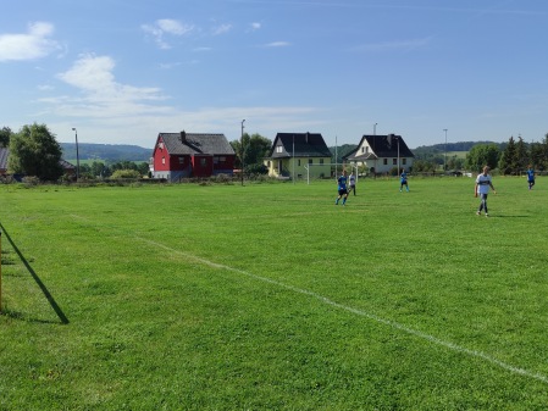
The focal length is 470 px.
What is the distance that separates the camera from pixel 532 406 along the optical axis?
402 centimetres

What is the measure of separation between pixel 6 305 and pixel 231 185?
49.3 metres

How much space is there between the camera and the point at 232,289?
7.64 m

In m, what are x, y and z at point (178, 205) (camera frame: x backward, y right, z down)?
(-25.65, -5.16, 0.00)

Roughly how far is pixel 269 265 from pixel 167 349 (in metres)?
4.37

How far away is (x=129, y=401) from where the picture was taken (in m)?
4.14

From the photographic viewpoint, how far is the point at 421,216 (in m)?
18.2

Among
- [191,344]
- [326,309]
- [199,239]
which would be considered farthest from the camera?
[199,239]

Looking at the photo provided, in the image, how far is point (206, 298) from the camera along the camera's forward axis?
7.18m

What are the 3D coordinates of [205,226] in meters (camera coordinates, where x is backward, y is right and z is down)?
(-16.08, -2.32, 0.71)

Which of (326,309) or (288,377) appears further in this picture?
(326,309)

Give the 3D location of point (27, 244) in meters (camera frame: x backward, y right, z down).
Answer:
(-12.53, -6.56, 1.04)

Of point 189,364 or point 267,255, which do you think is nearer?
point 189,364

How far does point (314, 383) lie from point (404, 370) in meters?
0.94

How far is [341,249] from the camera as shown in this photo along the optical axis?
36.8ft

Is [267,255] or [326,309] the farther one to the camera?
[267,255]

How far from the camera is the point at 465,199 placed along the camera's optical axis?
89.8 feet

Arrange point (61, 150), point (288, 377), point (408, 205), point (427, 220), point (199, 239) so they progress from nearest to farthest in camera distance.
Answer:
1. point (288, 377)
2. point (199, 239)
3. point (427, 220)
4. point (408, 205)
5. point (61, 150)

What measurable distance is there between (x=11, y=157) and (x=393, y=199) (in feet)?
195

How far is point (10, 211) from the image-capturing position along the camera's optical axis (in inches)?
918

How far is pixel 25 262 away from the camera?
1007cm

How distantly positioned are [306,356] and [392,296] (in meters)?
2.50

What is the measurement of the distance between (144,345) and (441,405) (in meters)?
3.17
